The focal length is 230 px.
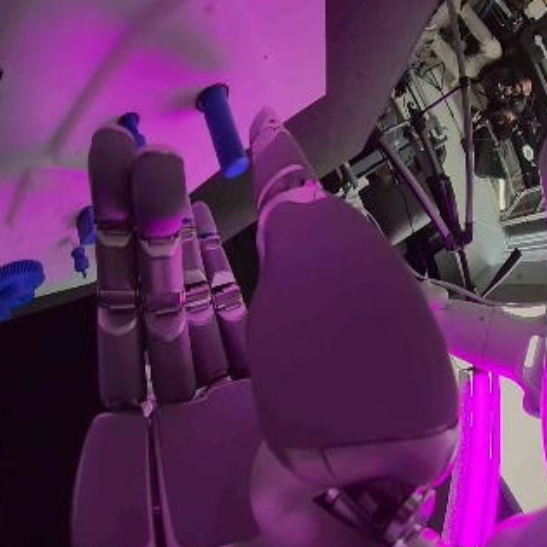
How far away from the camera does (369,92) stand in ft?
0.84

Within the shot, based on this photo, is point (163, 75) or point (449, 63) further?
point (449, 63)

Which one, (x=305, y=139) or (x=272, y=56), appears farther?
(x=305, y=139)

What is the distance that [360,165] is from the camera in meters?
1.20

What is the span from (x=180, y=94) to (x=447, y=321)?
49.3cm

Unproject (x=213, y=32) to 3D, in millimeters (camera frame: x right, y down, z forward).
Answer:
(-29, -91, 84)

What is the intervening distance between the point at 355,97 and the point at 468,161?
47.9cm

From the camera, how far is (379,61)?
19.1 centimetres

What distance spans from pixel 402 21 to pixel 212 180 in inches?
9.56

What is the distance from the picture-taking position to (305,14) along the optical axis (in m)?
0.10

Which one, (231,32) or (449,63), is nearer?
(231,32)

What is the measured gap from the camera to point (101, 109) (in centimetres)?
8.2

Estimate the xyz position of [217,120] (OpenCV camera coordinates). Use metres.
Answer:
(-0.032, -0.067, 0.115)

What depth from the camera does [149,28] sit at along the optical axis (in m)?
0.06

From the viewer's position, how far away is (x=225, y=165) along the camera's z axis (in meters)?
0.12

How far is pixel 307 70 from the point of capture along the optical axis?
0.504ft

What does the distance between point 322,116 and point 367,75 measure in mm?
70
